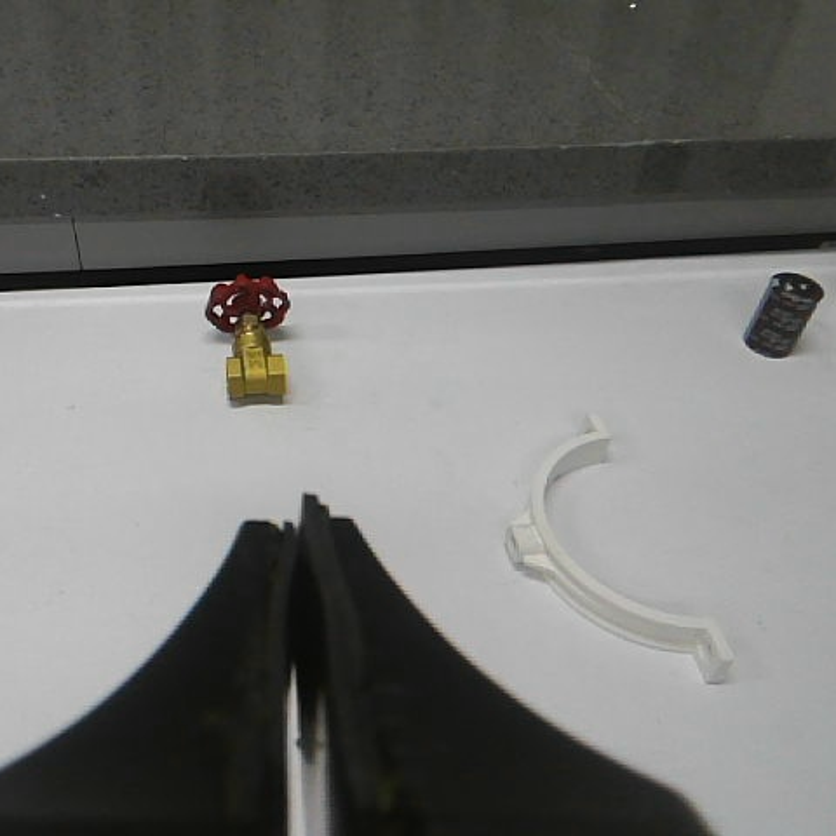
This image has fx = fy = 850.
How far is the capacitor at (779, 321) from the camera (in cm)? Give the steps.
Physical span ≈ 5.2 cm
Edge pixels: (764, 353), (803, 275)
Span in the image = √((803 - 764)² + (353 - 275)²) = 87 px
Depth = focal length · physical span / span in the image = 850 · 5.2 / 87 = 50.8 cm
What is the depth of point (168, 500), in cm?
44.1
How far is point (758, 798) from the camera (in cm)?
33.6
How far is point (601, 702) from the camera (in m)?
0.366
